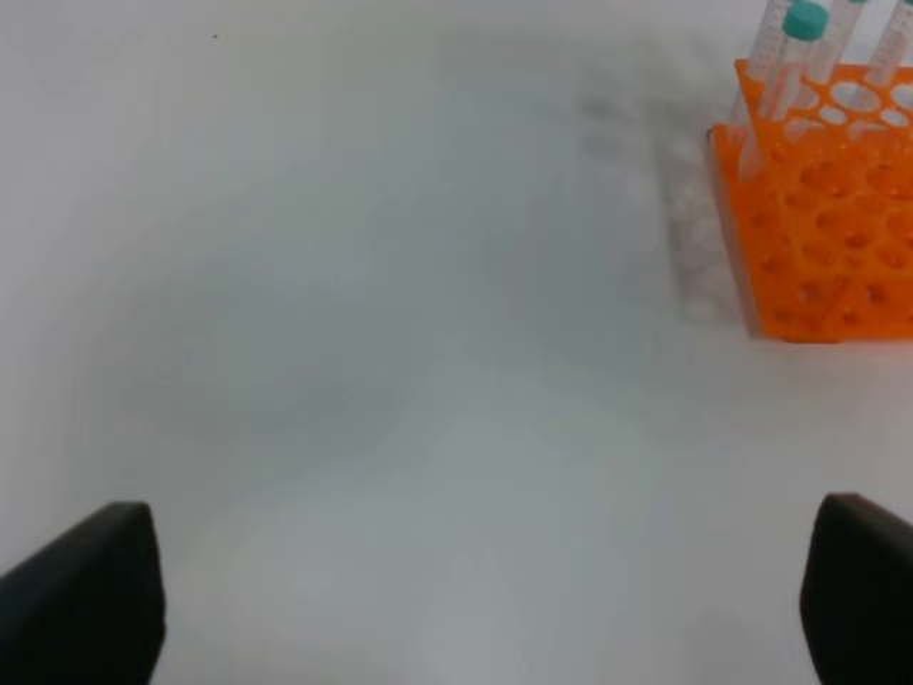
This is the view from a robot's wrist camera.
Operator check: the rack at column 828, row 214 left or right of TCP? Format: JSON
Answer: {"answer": "right"}
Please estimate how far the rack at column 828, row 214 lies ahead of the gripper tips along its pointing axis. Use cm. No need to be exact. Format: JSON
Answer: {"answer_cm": 34}
